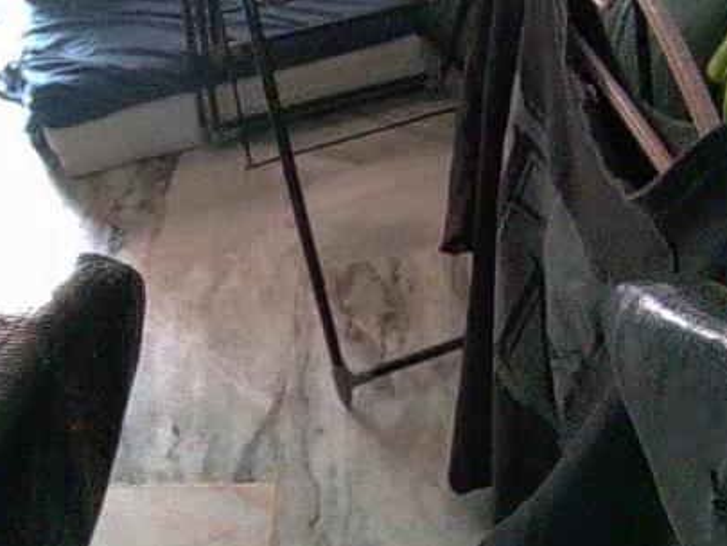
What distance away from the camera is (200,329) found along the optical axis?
1175 millimetres

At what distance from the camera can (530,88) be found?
495 mm

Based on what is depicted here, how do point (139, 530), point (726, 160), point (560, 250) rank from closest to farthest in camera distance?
point (726, 160) < point (560, 250) < point (139, 530)

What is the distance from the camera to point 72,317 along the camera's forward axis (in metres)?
0.075

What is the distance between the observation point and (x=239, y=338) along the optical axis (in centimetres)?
115.5

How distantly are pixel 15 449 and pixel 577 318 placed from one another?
0.500m

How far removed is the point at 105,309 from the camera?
8.2 cm

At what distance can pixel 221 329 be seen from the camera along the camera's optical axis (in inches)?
46.13

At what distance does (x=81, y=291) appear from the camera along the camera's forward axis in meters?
0.080

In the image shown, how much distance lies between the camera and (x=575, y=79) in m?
0.387

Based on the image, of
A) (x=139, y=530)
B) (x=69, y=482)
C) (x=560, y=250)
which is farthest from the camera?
(x=139, y=530)

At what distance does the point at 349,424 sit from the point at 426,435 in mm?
107

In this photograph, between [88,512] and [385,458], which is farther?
[385,458]

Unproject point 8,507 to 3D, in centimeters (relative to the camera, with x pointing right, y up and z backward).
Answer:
(-3.0, -2.0, -6.1)

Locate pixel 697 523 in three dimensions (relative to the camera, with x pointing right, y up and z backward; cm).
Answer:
(3.6, -2.7, -8.1)

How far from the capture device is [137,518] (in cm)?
93.4

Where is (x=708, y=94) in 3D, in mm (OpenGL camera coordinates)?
(136, 71, -295)

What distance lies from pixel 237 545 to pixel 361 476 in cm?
17.8

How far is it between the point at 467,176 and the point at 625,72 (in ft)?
1.100

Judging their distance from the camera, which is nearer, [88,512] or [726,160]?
[88,512]

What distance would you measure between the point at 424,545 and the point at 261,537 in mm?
200

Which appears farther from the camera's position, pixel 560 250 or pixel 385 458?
pixel 385 458

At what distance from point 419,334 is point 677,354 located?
1.067 m
